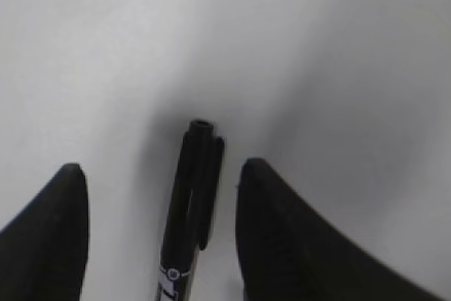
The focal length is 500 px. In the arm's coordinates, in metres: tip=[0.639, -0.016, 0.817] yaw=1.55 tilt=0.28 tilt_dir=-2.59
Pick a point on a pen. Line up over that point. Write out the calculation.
Pen: pixel (187, 226)
Where the gripper would land: (178, 155)
Gap right in the picture ≈ 0.002 m
Gap up in the picture ≈ -0.023 m
Picture right, in the arm's axes = (cos(yaw), sin(yaw)) = (cos(1.55), sin(1.55)) = (0.021, 1.000)
Picture up, in the arm's axes = (-sin(yaw), cos(yaw)) = (-1.000, 0.021)
Move = gap right × picture right + gap up × picture up = 0.002 × (0.021, 1.000) + (-0.023) × (-1.000, 0.021) = (0.023, 0.002) m
New position = tip + move = (0.639, -0.016) + (0.023, 0.002) = (0.662, -0.014) m
Length of the move = √(0.023² + 0.002²) = 0.023 m
Lined up before moving (within 0.02 m)? 0.023 ≥ 0.02, so no
